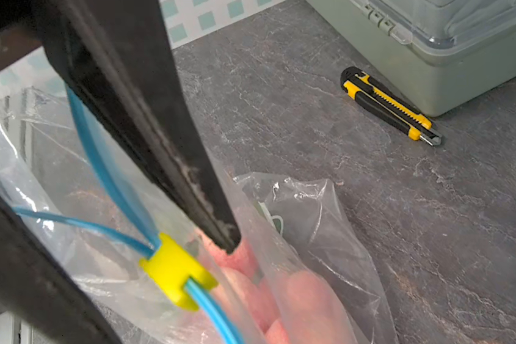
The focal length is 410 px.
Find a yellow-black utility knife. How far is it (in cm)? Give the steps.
Location: (370, 95)
Endpoints: (341, 74), (440, 143)
Apparent size = sqrt((440 - 341)**2 + (143 - 74)**2) = 121 px
Actual size ~ 15.6 cm
Distance from the camera = focal length * actual size / apparent size = 410 * 15.6 / 121 = 52.9 cm
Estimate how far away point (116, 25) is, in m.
0.078
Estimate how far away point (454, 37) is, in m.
0.417
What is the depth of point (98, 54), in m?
0.079
